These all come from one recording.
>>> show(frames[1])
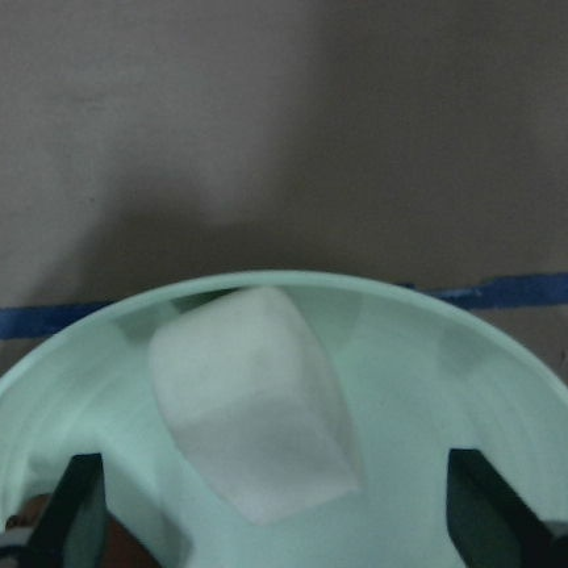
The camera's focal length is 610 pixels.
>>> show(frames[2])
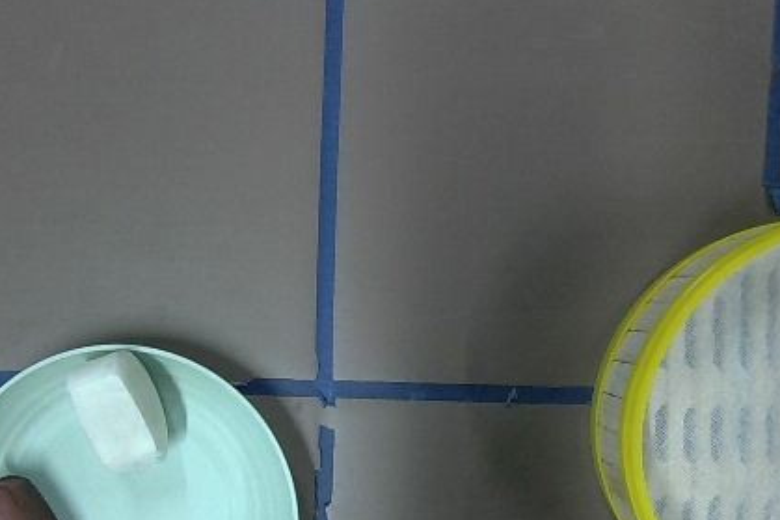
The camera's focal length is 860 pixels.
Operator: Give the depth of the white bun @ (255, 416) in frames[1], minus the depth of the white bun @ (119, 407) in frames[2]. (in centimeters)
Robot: -31.7cm
